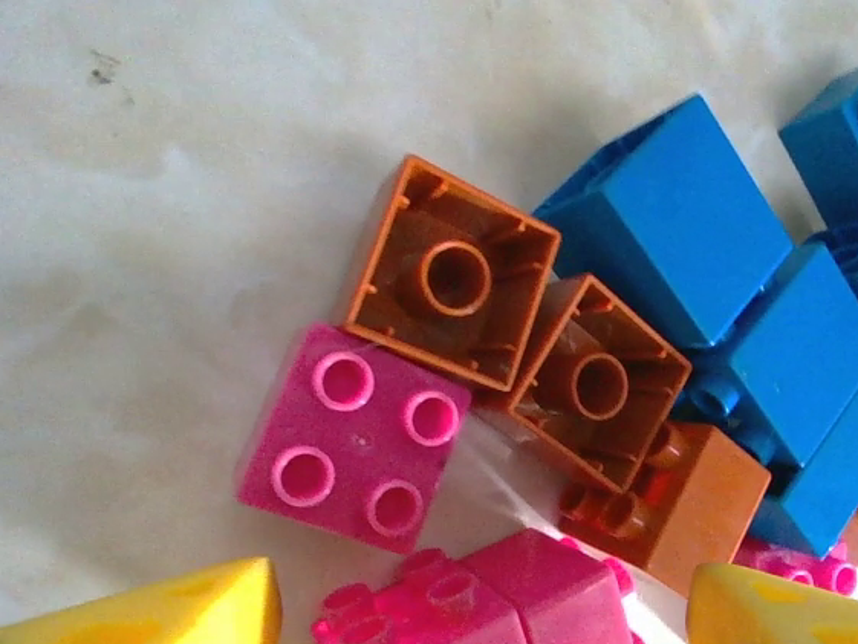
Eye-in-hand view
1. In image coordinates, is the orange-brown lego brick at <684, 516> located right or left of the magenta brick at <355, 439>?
Right
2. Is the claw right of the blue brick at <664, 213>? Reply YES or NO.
NO
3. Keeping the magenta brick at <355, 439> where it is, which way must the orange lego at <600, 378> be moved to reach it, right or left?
Left
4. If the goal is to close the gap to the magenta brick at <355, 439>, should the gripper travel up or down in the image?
Up
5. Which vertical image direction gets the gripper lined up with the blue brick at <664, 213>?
Up
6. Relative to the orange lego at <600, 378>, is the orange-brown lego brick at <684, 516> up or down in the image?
Down
